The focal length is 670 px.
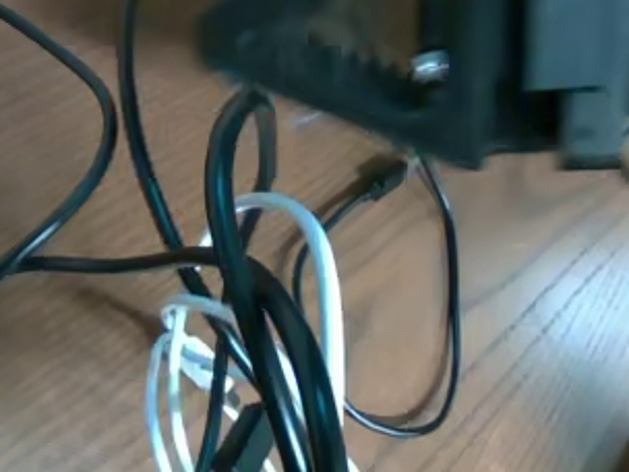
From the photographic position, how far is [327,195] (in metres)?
0.322

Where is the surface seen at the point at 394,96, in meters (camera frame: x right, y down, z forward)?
(0.019, -0.032, 0.161)

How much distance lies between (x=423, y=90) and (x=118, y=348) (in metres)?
0.152

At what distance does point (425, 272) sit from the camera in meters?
0.346

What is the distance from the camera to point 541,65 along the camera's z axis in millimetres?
142

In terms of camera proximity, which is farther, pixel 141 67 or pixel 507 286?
pixel 507 286

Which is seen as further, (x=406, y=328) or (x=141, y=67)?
(x=406, y=328)

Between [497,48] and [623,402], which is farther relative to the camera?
[623,402]

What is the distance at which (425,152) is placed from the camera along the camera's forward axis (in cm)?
16.1

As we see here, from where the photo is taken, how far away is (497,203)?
0.392 meters

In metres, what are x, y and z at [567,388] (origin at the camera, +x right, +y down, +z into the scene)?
(0.149, 0.090, 0.390)

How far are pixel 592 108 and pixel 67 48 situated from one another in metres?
0.201

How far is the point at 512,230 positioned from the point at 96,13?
0.821 ft

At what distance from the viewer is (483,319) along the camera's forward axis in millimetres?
362

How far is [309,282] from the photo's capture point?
0.302 metres

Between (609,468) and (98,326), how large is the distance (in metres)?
0.317

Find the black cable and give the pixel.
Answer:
(263,297)

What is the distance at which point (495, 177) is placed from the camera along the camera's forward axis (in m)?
0.397
